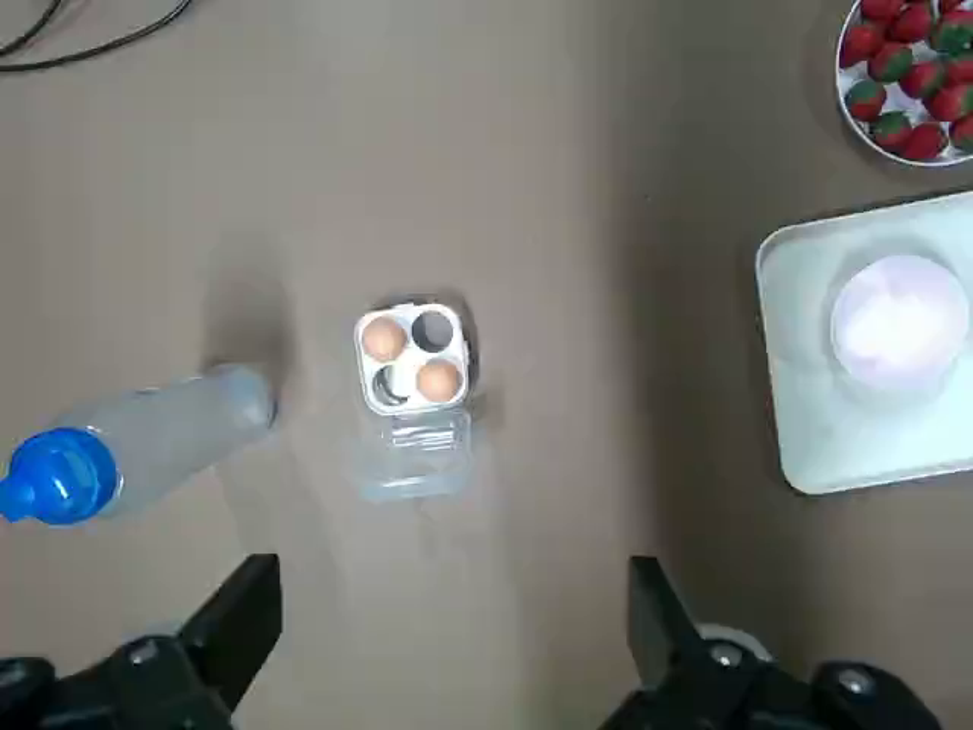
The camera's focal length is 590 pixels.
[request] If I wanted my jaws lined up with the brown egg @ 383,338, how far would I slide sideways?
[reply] left by 0.10m
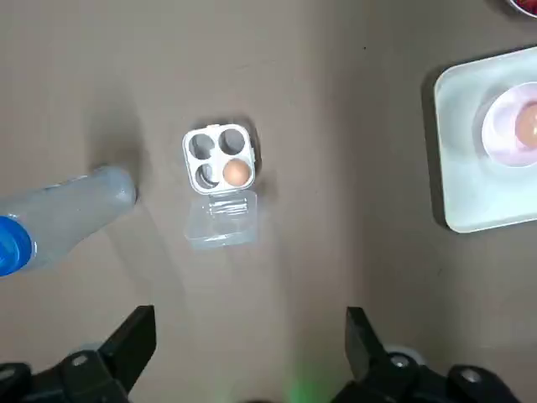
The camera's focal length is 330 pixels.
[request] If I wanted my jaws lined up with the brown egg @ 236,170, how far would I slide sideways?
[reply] left by 0.05m
